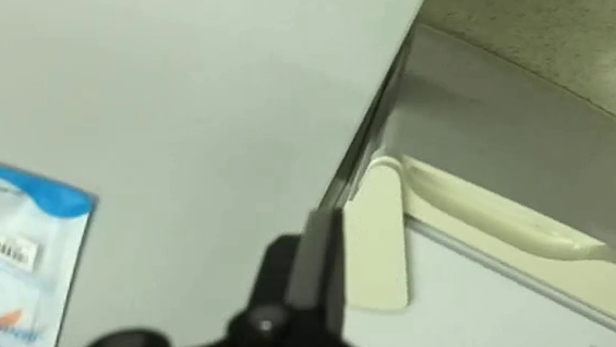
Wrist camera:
- Tell me the distance from the viewpoint to the spot at pixel (277,141). Give it in cm.
- 77.4 cm
- Check whether the distance from the camera to the spot at pixel (124,189) is below 38 cm. Write 1 for yes and 0 for no.
- 0
- Give the pixel coordinates of the packet. If it isn't there, say "can't see it".
- (9,260)
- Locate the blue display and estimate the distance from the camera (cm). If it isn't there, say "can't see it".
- can't see it
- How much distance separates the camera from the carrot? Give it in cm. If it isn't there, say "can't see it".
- can't see it
